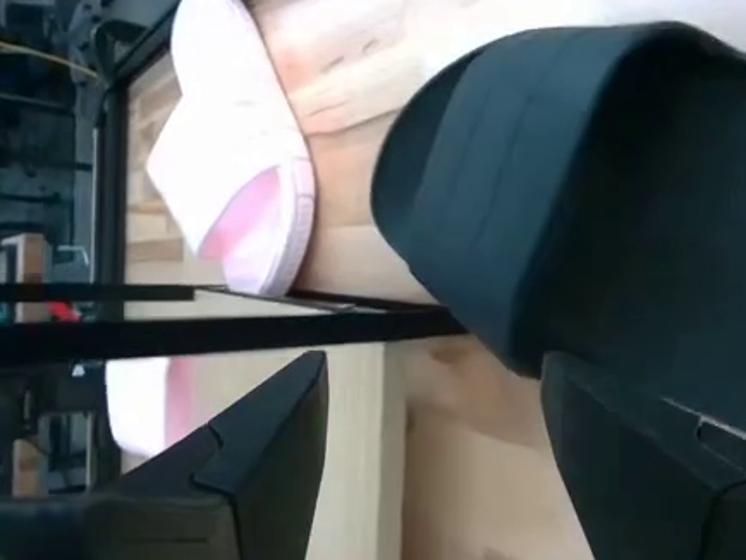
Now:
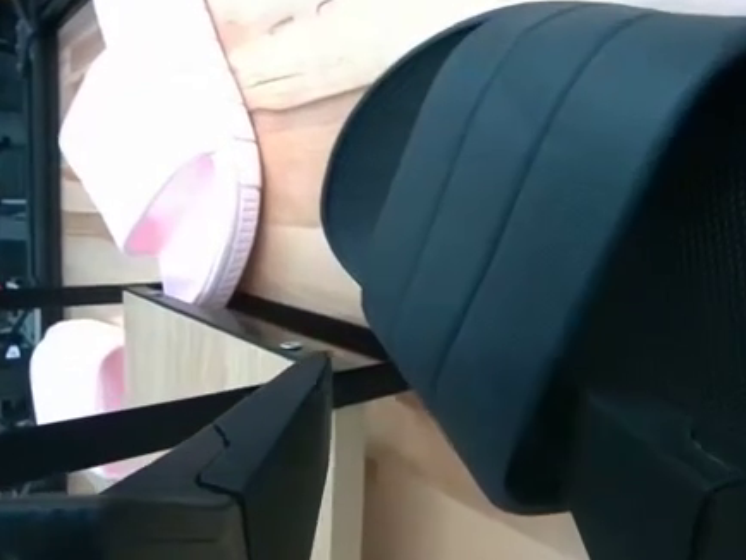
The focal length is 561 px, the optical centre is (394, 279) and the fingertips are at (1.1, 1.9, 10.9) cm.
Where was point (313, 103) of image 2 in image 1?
[360, 125]
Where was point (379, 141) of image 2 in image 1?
[412, 145]
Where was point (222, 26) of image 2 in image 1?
[282, 70]
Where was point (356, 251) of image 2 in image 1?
[399, 229]
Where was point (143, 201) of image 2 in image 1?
[214, 215]
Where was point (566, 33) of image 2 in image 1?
[538, 48]
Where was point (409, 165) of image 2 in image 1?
[436, 158]
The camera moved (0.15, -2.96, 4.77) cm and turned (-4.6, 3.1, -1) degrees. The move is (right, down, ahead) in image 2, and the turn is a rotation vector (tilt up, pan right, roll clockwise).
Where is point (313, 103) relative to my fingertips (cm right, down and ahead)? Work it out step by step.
Same point in image 1: (360, 125)
Lens distortion: small
With the camera's turn undone = (360, 125) rotated by (4.6, -3.1, 1) degrees = (331, 74)
Parallax in y = 74 − 103 = -29 px
Pixels from centre = 74 − 279 = -205 px
Depth = (focal length × move down − pixels from centre × move ahead) / parallax = (561 × (-2.96) − (-205) × 4.77) / (-29) = (-1660.56 − (-977.85)) / (-29) = -682.71 / (-29) = 23.5 cm
Right of the camera = (x − centre x) × depth / focal length = (313 − 394) × 23.5 / 561 = -3.4 cm
Down from the camera = (y − centre y) × depth / focal length = (103 − 279) × 23.5 / 561 = -7.4 cm
Offset = (right, down, depth) − fingertips = (-3.4, -7.4, 23.5) − (1.1, 1.9, 10.9) = (-4.5, -9.3, 12.6) cm
Is that point where the fingertips would close? no
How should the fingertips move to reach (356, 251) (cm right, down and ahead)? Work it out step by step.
Same point in image 1: (399, 229)
Lens distortion: small
With the camera's turn undone = (399, 229) rotated by (4.6, -3.1, 1) degrees = (370, 183)
Parallax in y = 183 − 251 = -68 px
Pixels from centre = 183 − 279 = -96 px
Depth = (focal length × move down − pixels from centre × move ahead) / parallax = (561 × (-2.96) − (-96) × 4.77) / (-68) = (-1660.56 − (-457.92)) / (-68) = -1202.64 / (-68) = 17.7 cm
Right of the camera = (x − centre x) × depth / focal length = (356 − 394) × 17.7 / 561 = -1.2 cm
Down from the camera = (y − centre y) × depth / focal length = (251 − 279) × 17.7 / 561 = -0.9 cm
Offset = (right, down, depth) − fingertips = (-1.2, -0.9, 17.7) − (1.1, 1.9, 10.9) = (-2.3, -2.8, 6.8) cm
Is that point where the fingertips would close? no
